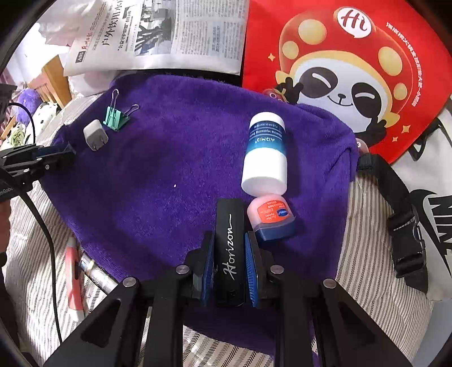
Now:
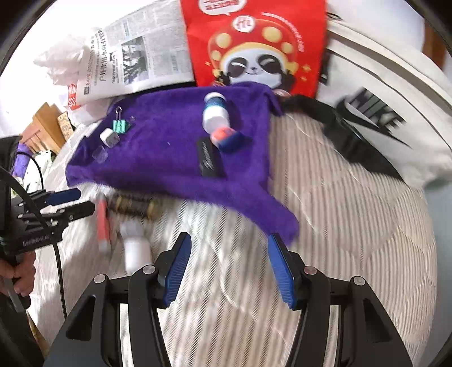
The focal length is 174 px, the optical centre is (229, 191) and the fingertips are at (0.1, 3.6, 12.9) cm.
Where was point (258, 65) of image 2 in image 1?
[350, 95]
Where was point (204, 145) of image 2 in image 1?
[231, 221]
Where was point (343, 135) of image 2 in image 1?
[411, 248]
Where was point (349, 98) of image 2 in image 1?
[433, 197]
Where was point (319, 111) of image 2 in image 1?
[393, 190]
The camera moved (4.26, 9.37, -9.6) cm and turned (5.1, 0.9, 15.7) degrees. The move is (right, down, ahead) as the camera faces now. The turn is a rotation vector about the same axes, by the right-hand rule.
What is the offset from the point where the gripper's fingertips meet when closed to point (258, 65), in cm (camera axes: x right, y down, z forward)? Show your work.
In image 1: (350, 95)
Lens distortion: too large to triangulate
Depth by eye ≈ 23.1 cm
Right of the camera ≈ 4.8 cm
Down from the camera ≈ -20.9 cm
Offset = (right, down, depth) − fingertips = (4.8, -20.9, 23.1) − (0.1, 3.6, 12.9) = (4.7, -24.5, 10.2) cm
Between the fingers? no
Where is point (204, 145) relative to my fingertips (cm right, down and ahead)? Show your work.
In image 1: (231, 221)
Lens distortion: small
Corrected for the turn = (231, 221) rotated by (-5.1, -0.9, -15.7) degrees = (239, 236)
Parallax in y = 236 − 145 = 91 px
Pixels from centre = 236 − 191 = 45 px
Depth = (focal length × move down − pixels from centre × move ahead) / parallax = (174 × 9.37 − 45 × (-9.6)) / 91 = (1630.38 − (-432)) / 91 = 2062.38 / 91 = 22.7 cm
Right of the camera ≈ -3.4 cm
Down from the camera ≈ -6.2 cm
Offset = (right, down, depth) − fingertips = (-3.4, -6.2, 22.7) − (0.1, 3.6, 12.9) = (-3.5, -9.8, 9.8) cm
Between the fingers? no
